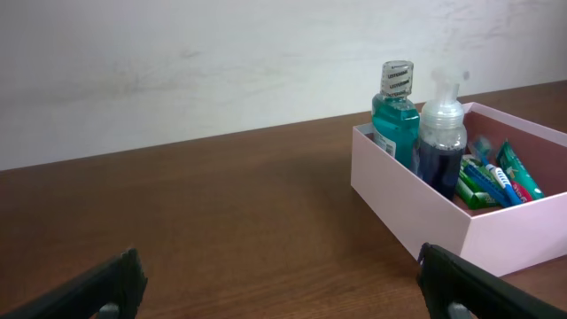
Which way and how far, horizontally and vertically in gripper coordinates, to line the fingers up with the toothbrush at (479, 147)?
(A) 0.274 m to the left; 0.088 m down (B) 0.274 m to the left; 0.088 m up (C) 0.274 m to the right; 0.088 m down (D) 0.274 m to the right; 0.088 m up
C
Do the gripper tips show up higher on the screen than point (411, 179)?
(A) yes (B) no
B
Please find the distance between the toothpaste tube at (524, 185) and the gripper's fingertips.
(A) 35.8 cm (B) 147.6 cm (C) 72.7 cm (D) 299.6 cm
A
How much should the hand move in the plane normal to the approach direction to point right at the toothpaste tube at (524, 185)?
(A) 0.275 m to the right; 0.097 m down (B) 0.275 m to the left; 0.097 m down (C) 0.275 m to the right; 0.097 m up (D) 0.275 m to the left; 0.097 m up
A
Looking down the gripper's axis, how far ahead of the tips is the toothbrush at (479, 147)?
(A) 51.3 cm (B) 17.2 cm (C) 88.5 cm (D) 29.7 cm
D
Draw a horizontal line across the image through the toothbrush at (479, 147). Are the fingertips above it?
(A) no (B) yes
A
